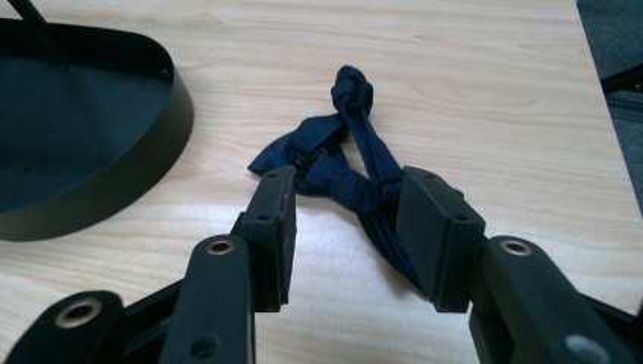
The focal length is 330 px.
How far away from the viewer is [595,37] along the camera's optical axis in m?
1.27

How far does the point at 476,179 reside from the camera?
17.7 cm

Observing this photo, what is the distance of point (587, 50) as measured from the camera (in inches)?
9.16

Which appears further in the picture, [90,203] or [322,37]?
[322,37]

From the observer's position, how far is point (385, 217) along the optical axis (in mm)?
147

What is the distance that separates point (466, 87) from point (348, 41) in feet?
0.33

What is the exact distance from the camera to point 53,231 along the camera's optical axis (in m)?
0.17

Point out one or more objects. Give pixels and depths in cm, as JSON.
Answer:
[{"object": "navy strap", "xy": [340, 163], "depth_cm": 16.9}]

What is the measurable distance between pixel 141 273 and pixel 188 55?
0.19 meters

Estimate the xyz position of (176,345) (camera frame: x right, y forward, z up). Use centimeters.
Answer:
(-2.1, 4.7, -2.4)

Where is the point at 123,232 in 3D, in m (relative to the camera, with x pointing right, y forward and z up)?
(-0.106, 0.176, -0.027)

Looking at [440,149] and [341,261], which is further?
[440,149]

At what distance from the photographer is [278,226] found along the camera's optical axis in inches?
2.98

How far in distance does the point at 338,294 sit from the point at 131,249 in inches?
4.31

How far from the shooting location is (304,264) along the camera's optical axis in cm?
15.7

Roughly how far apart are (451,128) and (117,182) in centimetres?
19.0

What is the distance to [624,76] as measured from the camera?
0.99 meters
